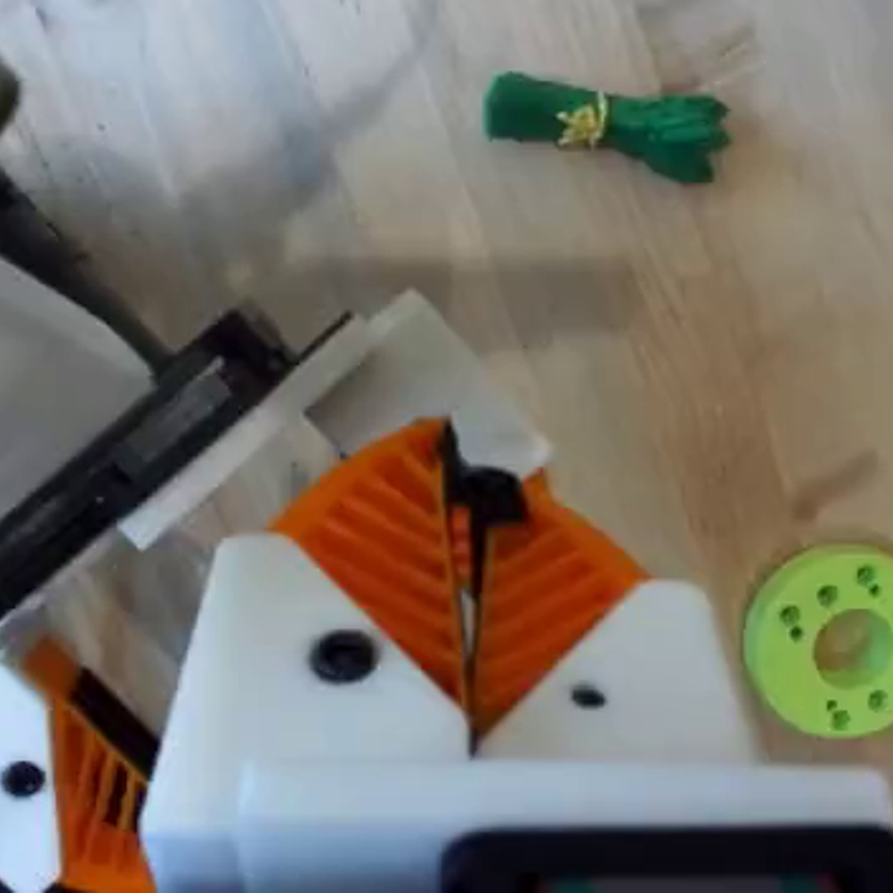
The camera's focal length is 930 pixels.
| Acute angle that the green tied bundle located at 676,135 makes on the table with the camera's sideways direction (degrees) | 4 |
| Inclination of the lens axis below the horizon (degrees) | 79 |
